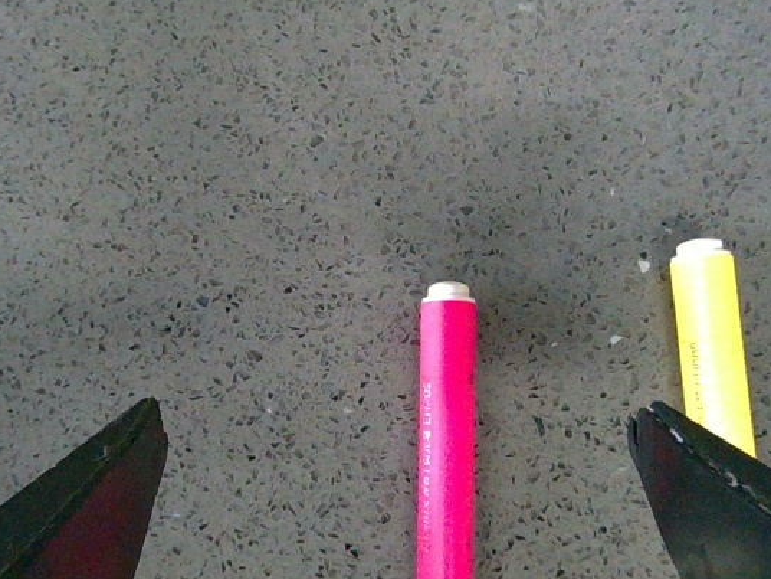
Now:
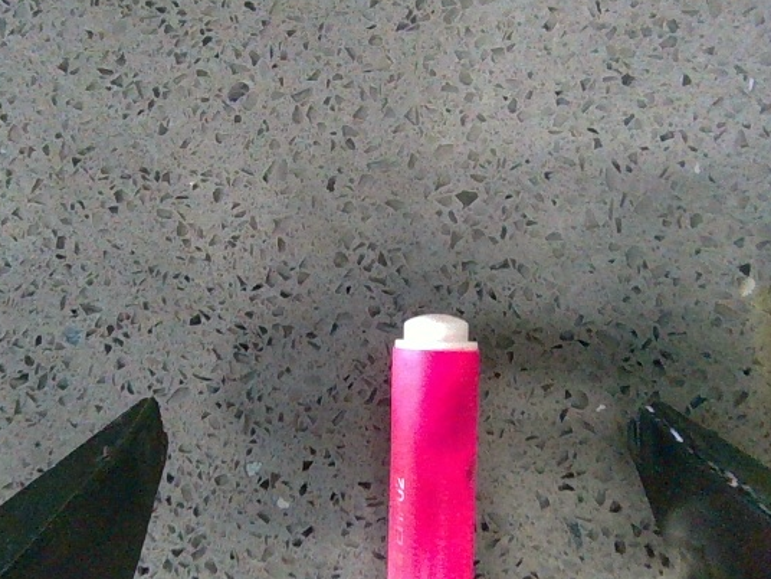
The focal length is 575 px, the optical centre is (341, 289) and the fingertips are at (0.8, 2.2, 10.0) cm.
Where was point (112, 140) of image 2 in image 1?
[231, 171]
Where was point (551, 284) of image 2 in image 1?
[521, 265]
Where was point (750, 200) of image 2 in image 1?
[645, 212]
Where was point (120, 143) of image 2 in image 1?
[236, 173]
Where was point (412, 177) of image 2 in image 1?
[431, 197]
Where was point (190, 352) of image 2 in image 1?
[284, 310]
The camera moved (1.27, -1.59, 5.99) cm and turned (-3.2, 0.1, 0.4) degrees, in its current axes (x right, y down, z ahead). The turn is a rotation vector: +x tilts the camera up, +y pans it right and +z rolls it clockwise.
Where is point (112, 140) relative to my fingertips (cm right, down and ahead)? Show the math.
In image 1: (231, 171)
Lens distortion: small
Corrected for the turn = (231, 171) rotated by (3.2, -0.1, -0.4) degrees = (228, 138)
Disparity in x = 228 − 112 = 116 px
Pixels from centre = 228 − 341 = -113 px
Depth = (focal length × move right − pixels from centre × move ahead) / disparity = (575 × 1.27 − (-113) × 5.99) / 116 = (730.25 − (-676.87)) / 116 = 1407.12 / 116 = 12.1 cm
Right of the camera = (x − centre x) × depth / focal length = (112 − 341) × 12.1 / 575 = -4.8 cm
Down from the camera = (y − centre y) × depth / focal length = (140 − 289) × 12.1 / 575 = -3.1 cm
From the fingertips = (right, down, depth) − fingertips = (-4.8, -3.1, 12.1) − (0.8, 2.2, 10.0) = (-5.6, -5.3, 2.1) cm
Between the fingers? no
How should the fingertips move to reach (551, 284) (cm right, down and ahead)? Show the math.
In image 1: (521, 265)
Lens distortion: small
Corrected for the turn = (521, 265) rotated by (3.2, -0.1, -0.4) degrees = (520, 231)
Disparity in y = 231 − 284 = -53 px
Pixels from centre = 231 − 289 = -58 px
Depth = (focal length × move down − pixels from centre × move ahead) / disparity = (575 × (-1.59) − (-58) × 5.99) / (-53) = (-914.25 − (-347.42)) / (-53) = -566.83 / (-53) = 10.7 cm
Right of the camera = (x − centre x) × depth / focal length = (551 − 341) × 10.7 / 575 = 3.9 cm
Down from the camera = (y − centre y) × depth / focal length = (284 − 289) × 10.7 / 575 = -0.1 cm
From the fingertips = (right, down, depth) − fingertips = (3.9, -0.1, 10.7) − (0.8, 2.2, 10.0) = (3.1, -2.3, 0.7) cm
Between the fingers? no
